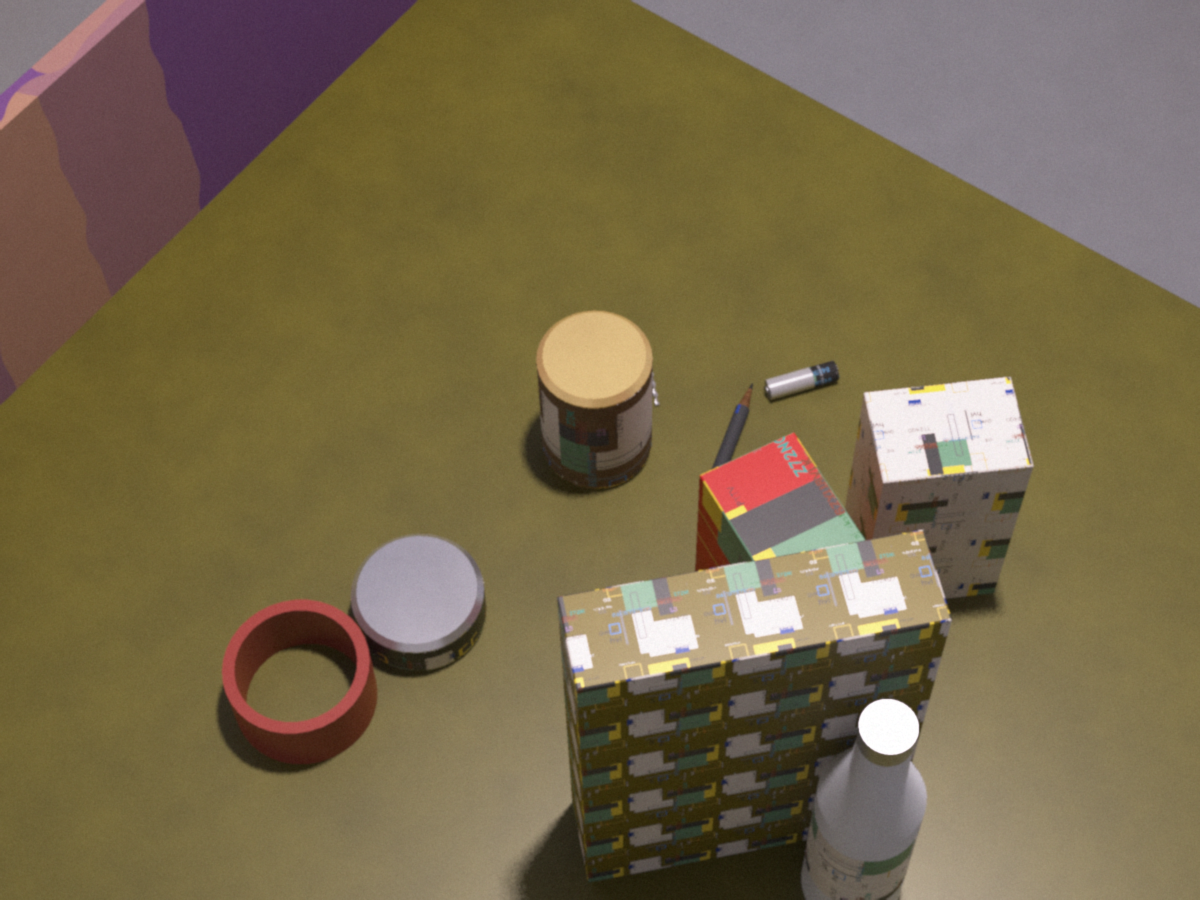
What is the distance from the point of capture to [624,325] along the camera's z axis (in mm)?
1376

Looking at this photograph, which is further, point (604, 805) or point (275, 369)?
point (275, 369)

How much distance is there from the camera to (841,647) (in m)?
1.079

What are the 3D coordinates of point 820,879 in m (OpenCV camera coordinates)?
(0.127, 0.248, 1.241)

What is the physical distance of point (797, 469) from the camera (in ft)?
4.127

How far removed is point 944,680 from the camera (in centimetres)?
136.5

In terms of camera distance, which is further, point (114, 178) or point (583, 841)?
point (114, 178)

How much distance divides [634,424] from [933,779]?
0.293 meters

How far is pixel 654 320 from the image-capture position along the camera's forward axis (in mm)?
1511

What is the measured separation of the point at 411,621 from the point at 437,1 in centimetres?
55.5

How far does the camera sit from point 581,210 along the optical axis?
61.49 inches

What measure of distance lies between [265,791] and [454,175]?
49.2cm

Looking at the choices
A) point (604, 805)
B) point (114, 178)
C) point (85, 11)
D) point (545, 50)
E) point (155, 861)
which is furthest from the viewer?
point (85, 11)

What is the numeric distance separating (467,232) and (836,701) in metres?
0.554

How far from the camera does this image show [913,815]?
3.812 ft

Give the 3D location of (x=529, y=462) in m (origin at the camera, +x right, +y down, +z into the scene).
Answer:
(-0.048, 0.008, 1.453)

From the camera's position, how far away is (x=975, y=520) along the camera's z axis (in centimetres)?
130.6

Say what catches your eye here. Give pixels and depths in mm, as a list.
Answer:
- can (419, 601): 1361 mm
